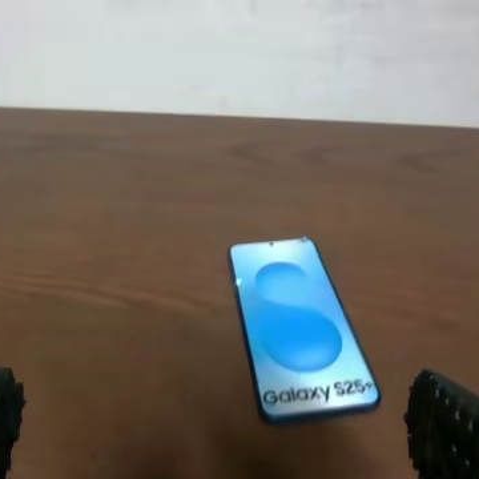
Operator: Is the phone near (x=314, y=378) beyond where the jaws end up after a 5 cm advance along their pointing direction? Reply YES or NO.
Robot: YES
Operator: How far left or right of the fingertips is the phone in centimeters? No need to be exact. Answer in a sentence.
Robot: That's 6 cm right.
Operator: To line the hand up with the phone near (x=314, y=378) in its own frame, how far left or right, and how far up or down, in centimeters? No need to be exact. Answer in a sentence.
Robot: You'd move 6 cm right and 12 cm down.
